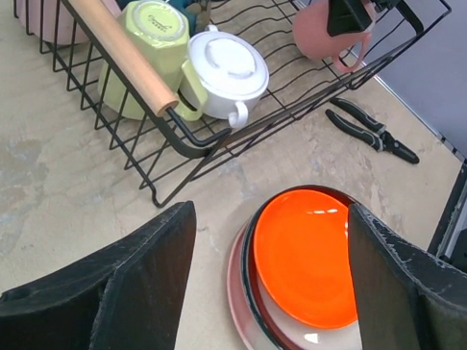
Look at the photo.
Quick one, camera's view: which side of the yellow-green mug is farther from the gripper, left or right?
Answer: Left
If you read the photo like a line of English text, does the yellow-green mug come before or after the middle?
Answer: Before
